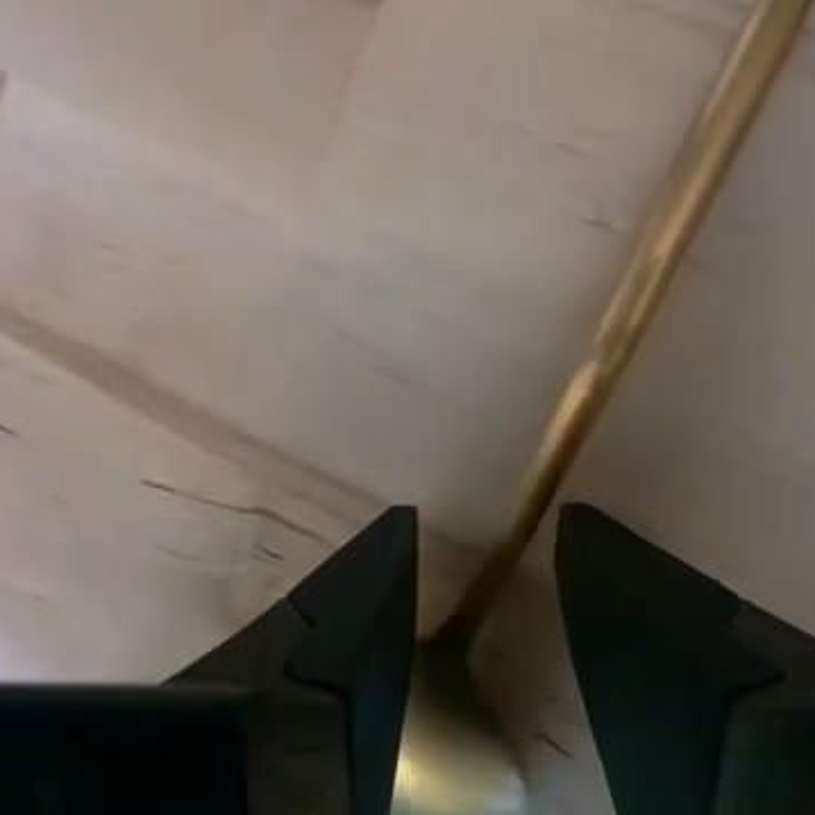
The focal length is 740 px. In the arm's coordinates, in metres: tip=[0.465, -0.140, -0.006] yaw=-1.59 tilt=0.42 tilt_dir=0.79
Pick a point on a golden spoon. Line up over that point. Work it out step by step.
Golden spoon: at (464, 611)
Going straight down, the gripper lands at: (502, 540)
Error right in the picture ≈ -0.004 m
Error up in the picture ≈ -0.010 m
Picture right, in the arm's axes = (cos(yaw), sin(yaw)) = (cos(-1.59), sin(-1.59)) = (-0.019, -1.000)
Picture up, in the arm's axes = (-sin(yaw), cos(yaw)) = (1.000, -0.019)
Move = error right × picture right + error up × picture up = -0.004 × (-0.019, -1.000) + (-0.010) × (1.000, -0.019) = (-0.010, 0.004) m
Goal = tip + move = (0.465, -0.140) + (-0.010, 0.004) = (0.455, -0.136) m
Distance to move = √((-0.010)² + 0.004²) = 0.011 m
Lined up before moving (within 0.02 m)? 0.011 < 0.02, so yes
